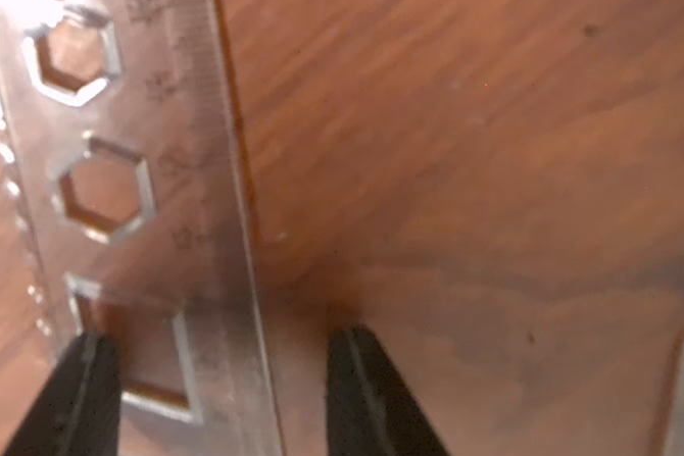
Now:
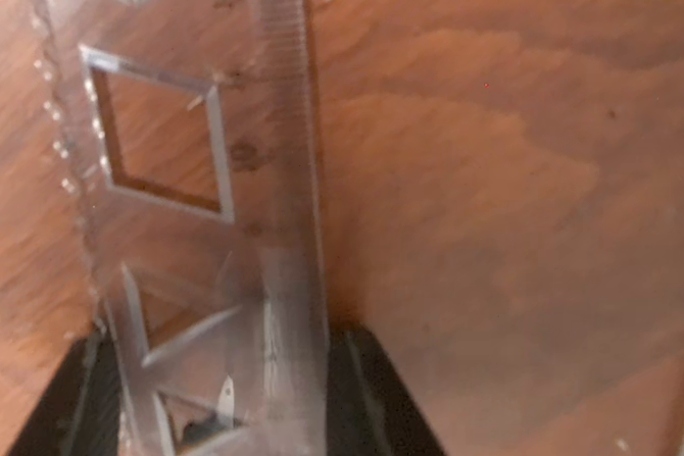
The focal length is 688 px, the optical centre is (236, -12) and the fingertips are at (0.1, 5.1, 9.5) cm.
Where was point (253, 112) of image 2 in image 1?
[214, 332]
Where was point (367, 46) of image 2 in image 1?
[310, 278]
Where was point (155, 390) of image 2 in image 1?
out of view
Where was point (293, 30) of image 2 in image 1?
[244, 266]
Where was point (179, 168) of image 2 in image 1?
[153, 375]
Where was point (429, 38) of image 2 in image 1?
[365, 272]
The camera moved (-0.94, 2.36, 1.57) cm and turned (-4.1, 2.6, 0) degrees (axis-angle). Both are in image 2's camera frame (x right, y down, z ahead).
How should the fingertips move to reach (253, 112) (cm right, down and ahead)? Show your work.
Match in image 1: (214, 332)
Lens distortion: small, but non-square pixels can throw off triangulation
Depth by eye: about 8.2 cm
Right of the camera = (x - centre x) * depth / focal length = (253 - 236) * 8.2 / 688 = 0.2 cm
Down from the camera = (y - centre y) * depth / focal length = (112 - (-12)) * 8.2 / 688 = 1.5 cm
From the fingertips = (right, down, depth) - fingertips = (0.2, 1.5, 8.2) - (0.1, 5.1, 9.5) = (0.1, -3.6, -1.3) cm
Between the fingers? no
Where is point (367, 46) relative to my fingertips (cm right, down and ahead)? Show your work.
Match in image 1: (310, 278)
Lens distortion: small, but non-square pixels can throw off triangulation
Depth by eye: about 8.0 cm
Right of the camera = (x - centre x) * depth / focal length = (367 - 236) * 8.0 / 688 = 1.5 cm
Down from the camera = (y - centre y) * depth / focal length = (46 - (-12)) * 8.0 / 688 = 0.7 cm
From the fingertips = (right, down, depth) - fingertips = (1.5, 0.7, 8.0) - (0.1, 5.1, 9.5) = (1.4, -4.4, -1.5) cm
Between the fingers? no
